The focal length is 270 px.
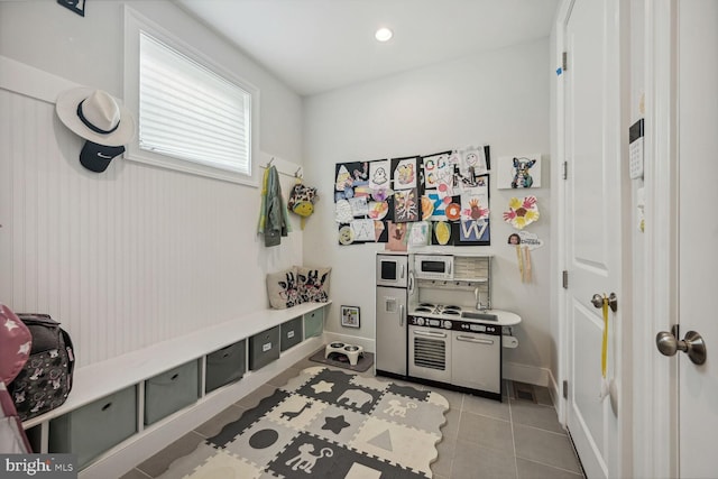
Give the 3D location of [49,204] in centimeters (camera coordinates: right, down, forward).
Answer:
(-163, -18, 143)

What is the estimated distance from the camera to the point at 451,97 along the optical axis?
2.63 meters

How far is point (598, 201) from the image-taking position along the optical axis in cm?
121

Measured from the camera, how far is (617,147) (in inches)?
40.0

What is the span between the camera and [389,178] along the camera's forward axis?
2869 mm

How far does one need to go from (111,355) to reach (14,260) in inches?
27.7

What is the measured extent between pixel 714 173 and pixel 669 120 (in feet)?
0.68

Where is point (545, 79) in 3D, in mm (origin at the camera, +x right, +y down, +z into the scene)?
(1583, -1360, 2295)

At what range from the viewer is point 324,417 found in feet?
6.06

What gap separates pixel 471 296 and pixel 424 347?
2.18 feet

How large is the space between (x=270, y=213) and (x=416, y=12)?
6.86 feet

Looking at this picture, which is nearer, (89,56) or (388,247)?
(89,56)

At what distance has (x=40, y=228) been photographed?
140 centimetres

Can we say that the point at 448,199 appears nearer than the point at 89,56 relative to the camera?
No

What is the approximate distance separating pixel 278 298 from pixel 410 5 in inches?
109

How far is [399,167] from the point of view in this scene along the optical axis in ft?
9.27

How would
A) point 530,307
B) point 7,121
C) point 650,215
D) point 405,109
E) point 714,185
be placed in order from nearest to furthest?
point 714,185 < point 650,215 < point 7,121 < point 530,307 < point 405,109

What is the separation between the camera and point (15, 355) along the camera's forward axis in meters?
1.04

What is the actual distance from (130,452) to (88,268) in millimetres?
1031

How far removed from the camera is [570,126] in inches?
64.6

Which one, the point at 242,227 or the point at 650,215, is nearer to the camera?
the point at 650,215

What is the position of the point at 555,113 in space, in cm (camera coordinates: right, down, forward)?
(142, -91, 196)

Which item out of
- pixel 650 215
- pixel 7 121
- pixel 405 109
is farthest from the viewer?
pixel 405 109
